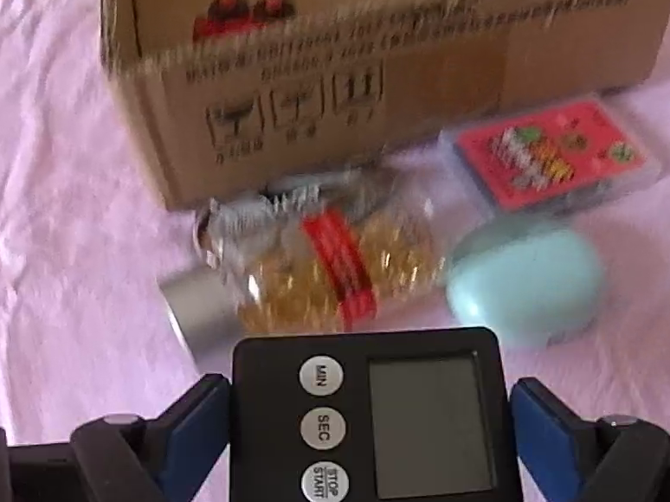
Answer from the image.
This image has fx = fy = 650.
What does the silver lid at (204,316) measure across? Use a full sentence.

The real-world width of the silver lid at (204,316) is close to 21 mm.

Checking: how far is the silver lid at (204,316) from my camera right now? Use a full sentence.

In this image, the depth of the silver lid at (204,316) is roughly 187 mm.

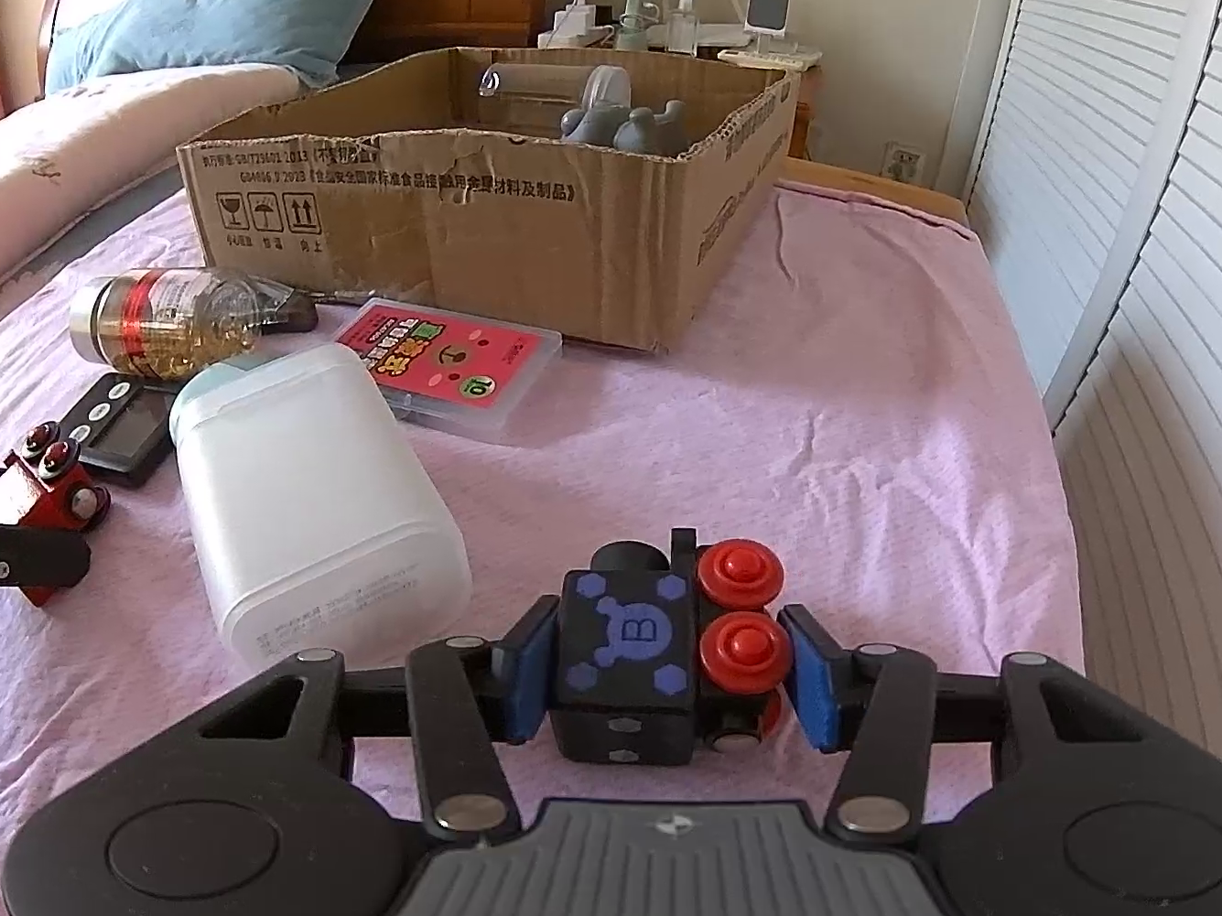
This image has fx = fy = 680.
What does the black toy train block at (674,658) measure across? Use a full sentence.

The real-world width of the black toy train block at (674,658) is close to 42 mm.

Checking: how far is the black toy train block at (674,658) from my camera right now? Use a full sentence.

In this image, the depth of the black toy train block at (674,658) is roughly 118 mm.

